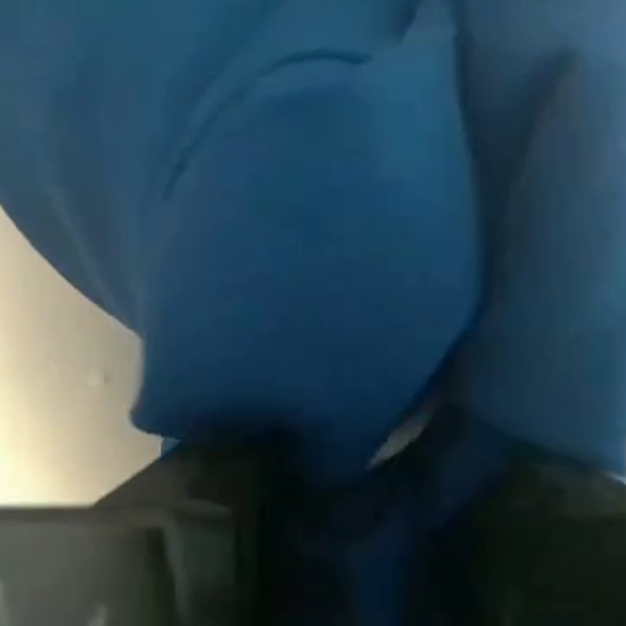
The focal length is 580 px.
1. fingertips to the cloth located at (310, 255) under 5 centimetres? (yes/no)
yes
